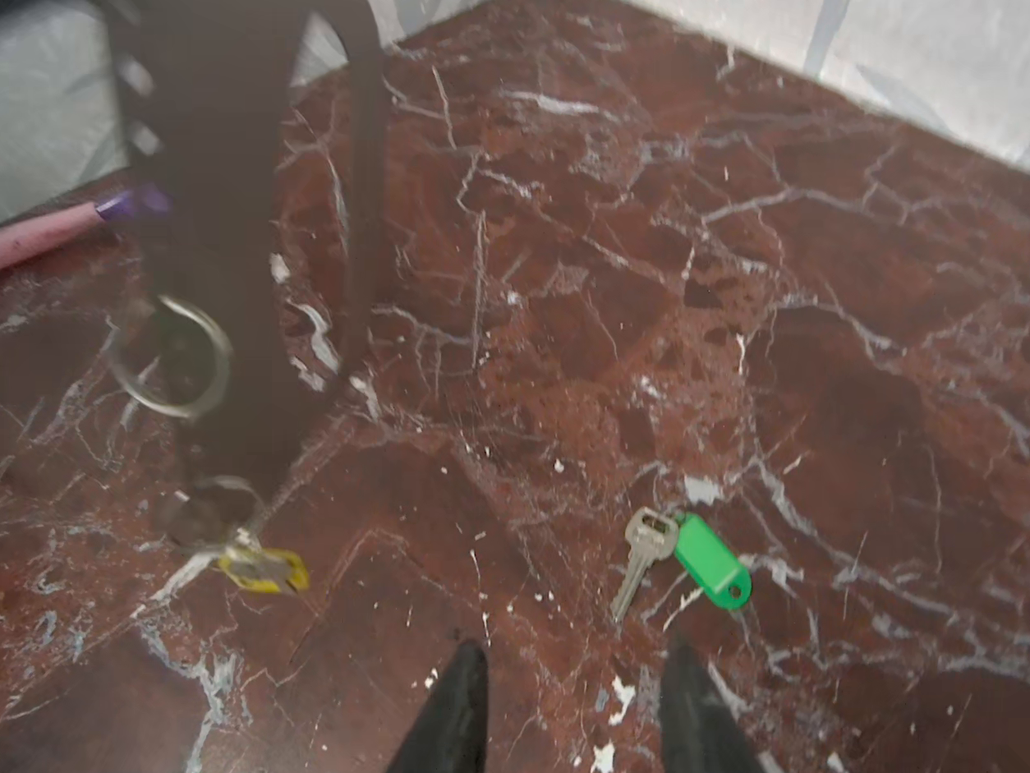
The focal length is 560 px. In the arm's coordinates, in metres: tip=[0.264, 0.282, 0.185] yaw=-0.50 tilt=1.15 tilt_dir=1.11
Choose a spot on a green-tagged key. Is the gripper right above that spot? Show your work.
Green-tagged key: pixel (651, 555)
Going straight down, the gripper lands at: (596, 760)
Gap right in the picture: about 0.031 m
Gap up in the picture: about 0.077 m
Picture right, in the arm's axes = (cos(yaw), sin(yaw)) = (cos(-0.50), sin(-0.50)) = (0.878, -0.479)
Picture up, in the arm's axes = (-sin(yaw), cos(yaw)) = (0.479, 0.878)
Move = gap right * picture right + gap up * picture up = 0.031 * (0.878, -0.479) + 0.077 * (0.479, 0.878) = (0.064, 0.053) m
New position = tip + move = (0.264, 0.282) + (0.064, 0.053) = (0.328, 0.335) m
Length of the move = sqrt(0.064^2 + 0.053^2) = 0.083 m
Lined up (within 0.02 m)? 0.083 >= 0.02, so no
